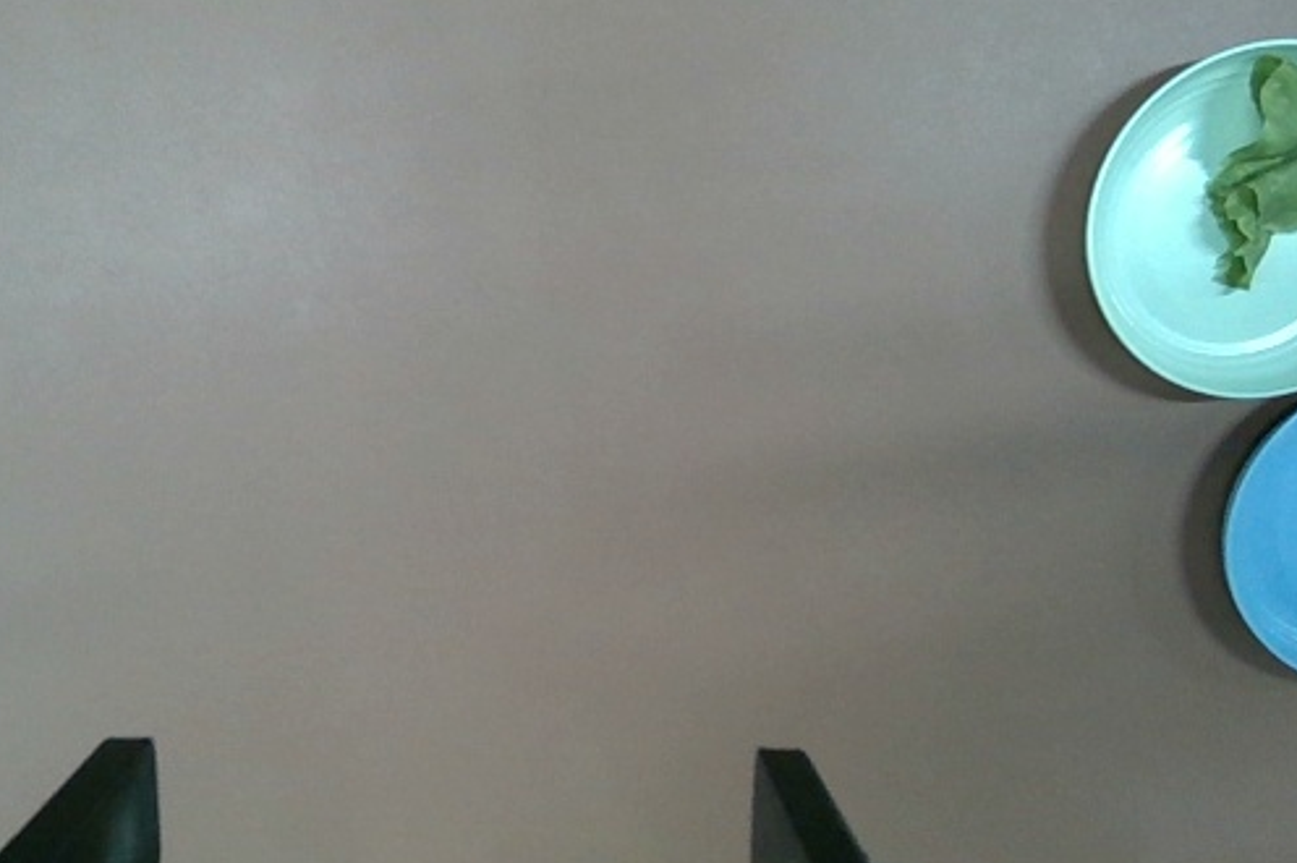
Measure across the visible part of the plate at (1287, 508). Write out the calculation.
True span ≈ 14.8 cm
Edges: (1286, 419), (1286, 662)
Span in pixels = 662 - 419 = 243 px
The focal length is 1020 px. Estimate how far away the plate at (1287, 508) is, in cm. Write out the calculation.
Depth = focal length × true span / span in pixels = 1020 × 14.8 / 243 = 62.1 cm
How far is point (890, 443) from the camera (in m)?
0.61
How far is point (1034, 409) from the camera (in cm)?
60.8
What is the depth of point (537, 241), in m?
0.60
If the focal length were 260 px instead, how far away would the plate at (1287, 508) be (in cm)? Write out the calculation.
Depth = focal length × true span / span in pixels = 260 × 14.8 / 243 = 15.8 cm
